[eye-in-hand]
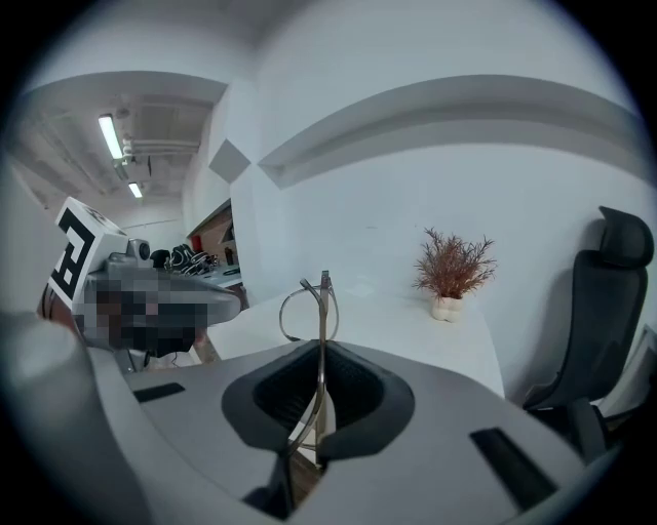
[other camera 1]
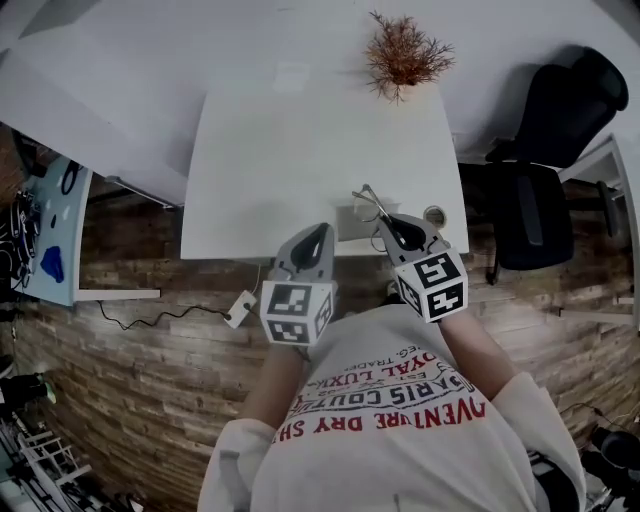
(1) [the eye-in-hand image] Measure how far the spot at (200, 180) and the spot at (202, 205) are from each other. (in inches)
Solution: about 17.6 inches
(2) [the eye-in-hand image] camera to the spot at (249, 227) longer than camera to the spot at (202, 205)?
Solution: no
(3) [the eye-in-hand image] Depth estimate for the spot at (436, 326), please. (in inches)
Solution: about 15.1 inches
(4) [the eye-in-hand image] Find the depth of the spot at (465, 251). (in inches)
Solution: about 14.3 inches
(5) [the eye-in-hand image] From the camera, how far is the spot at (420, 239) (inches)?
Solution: about 20.0 inches
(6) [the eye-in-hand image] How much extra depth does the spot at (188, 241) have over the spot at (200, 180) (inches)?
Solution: about 79.5 inches
